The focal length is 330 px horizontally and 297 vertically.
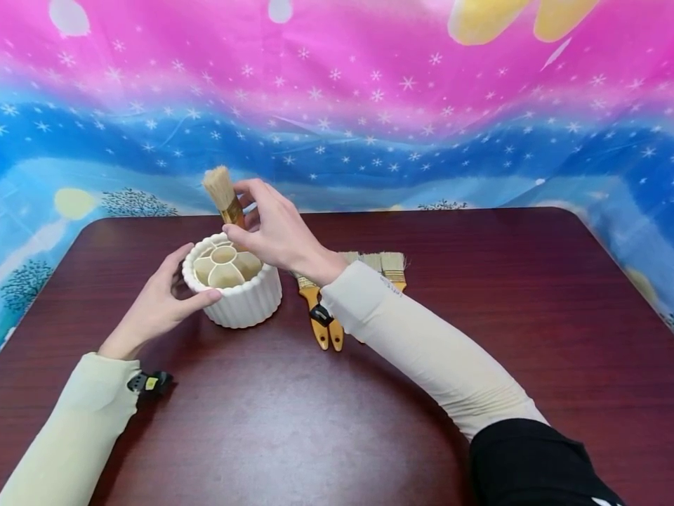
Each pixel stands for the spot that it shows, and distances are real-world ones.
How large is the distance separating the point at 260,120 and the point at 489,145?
1.271ft

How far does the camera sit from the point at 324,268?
360 millimetres

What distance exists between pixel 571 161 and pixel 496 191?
125mm

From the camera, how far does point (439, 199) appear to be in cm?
68.3

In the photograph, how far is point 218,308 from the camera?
1.477ft

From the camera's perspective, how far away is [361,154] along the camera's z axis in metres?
0.536

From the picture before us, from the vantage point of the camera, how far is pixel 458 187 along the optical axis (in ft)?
2.176

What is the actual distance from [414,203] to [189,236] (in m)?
0.478

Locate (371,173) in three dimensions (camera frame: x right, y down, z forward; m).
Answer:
(0.059, -0.152, 0.571)

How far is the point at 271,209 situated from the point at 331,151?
0.228 meters

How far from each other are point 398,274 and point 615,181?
46.1 centimetres

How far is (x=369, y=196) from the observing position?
63.0 cm

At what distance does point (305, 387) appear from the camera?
1.460ft

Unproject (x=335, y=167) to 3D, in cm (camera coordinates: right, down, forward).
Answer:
(-0.4, -16.1, 56.0)

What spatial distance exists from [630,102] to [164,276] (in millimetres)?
719

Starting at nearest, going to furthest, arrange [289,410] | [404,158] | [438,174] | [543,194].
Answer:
[289,410] → [404,158] → [438,174] → [543,194]

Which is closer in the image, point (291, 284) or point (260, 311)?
point (260, 311)

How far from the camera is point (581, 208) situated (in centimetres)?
71.6

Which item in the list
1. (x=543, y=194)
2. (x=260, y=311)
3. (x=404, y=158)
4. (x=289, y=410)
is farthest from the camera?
(x=543, y=194)

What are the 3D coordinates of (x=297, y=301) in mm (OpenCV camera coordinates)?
(-64, 86, 525)

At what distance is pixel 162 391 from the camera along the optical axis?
414mm

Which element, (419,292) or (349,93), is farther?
(419,292)

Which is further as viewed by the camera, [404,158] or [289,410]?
[404,158]
